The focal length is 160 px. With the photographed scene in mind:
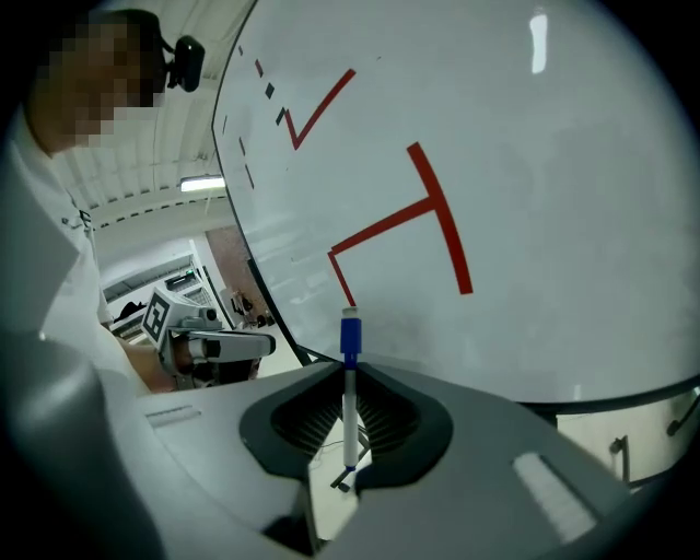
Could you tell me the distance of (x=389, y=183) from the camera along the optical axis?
0.125 metres

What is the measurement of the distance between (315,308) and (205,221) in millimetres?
3139

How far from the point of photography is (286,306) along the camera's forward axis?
1.385 ft

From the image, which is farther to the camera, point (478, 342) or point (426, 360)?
point (426, 360)

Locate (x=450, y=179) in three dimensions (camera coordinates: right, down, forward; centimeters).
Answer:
(7.0, -6.9, 9.4)

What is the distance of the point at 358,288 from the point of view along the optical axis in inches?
7.98

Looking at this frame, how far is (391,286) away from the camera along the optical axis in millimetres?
167

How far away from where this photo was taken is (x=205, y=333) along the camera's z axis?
158mm

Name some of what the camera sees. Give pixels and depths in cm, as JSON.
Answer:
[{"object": "whiteboard marker", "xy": [348, 386], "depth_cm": 10.8}]

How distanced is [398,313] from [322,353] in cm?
28.7

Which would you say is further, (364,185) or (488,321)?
(364,185)

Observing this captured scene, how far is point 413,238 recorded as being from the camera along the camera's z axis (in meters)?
0.131

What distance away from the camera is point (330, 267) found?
0.222 meters

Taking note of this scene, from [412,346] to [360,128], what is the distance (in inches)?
9.09

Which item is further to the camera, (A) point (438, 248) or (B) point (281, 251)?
(B) point (281, 251)

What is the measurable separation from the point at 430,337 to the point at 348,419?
111mm

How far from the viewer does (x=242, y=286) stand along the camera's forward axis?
464.7 cm

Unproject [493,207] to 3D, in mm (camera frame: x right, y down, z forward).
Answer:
(95, -47, 83)
